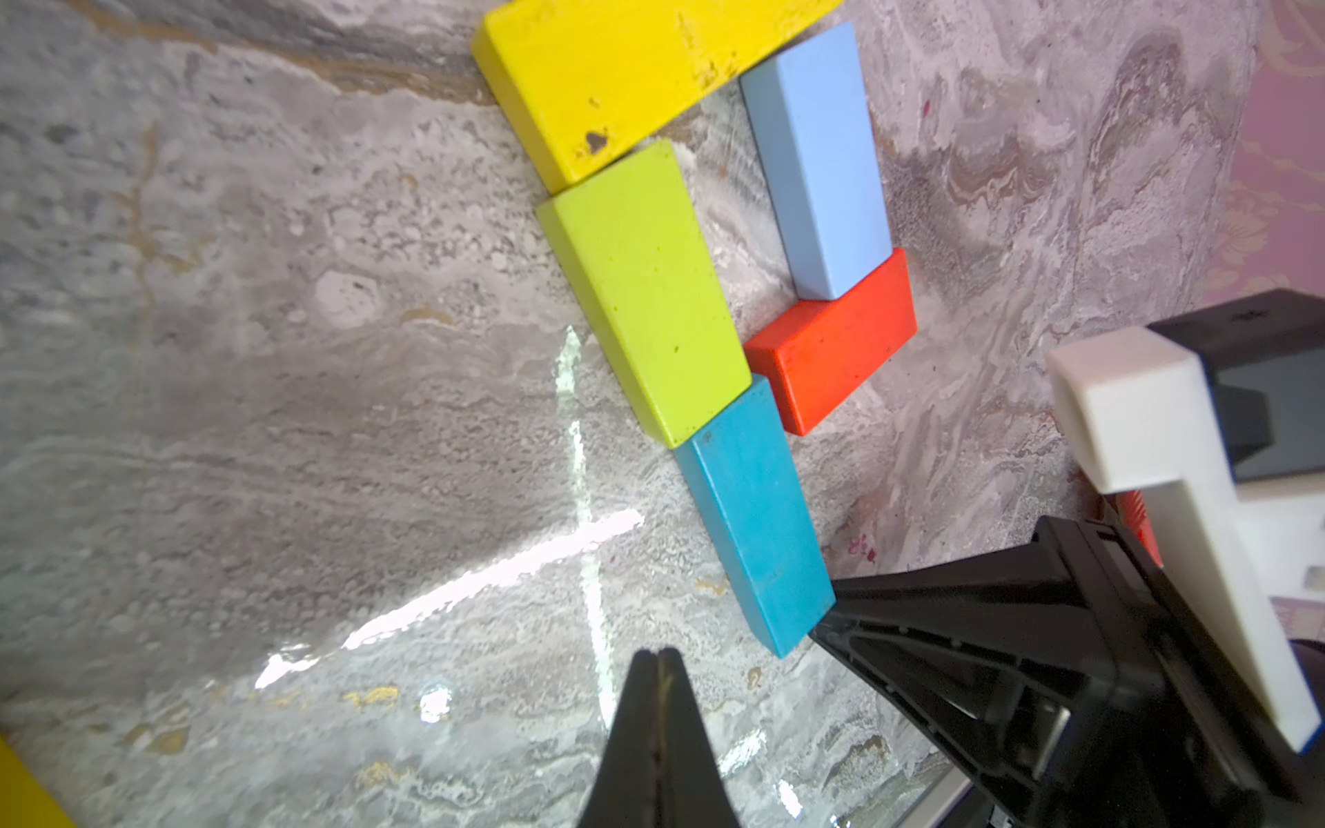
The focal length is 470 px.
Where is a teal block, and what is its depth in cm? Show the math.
Location: (753, 516)
Opposite edges: (712, 542), (805, 501)
Apparent size = sqrt((805 - 712)^2 + (542 - 501)^2) = 102 px
True size ≈ 3.1 cm
Distance = focal length * true size / apparent size = 470 * 3.1 / 102 = 14.3 cm
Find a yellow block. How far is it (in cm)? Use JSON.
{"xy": [630, 71], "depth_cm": 9.3}
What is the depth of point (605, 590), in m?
0.133
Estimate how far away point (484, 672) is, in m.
0.118
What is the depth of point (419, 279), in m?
0.094
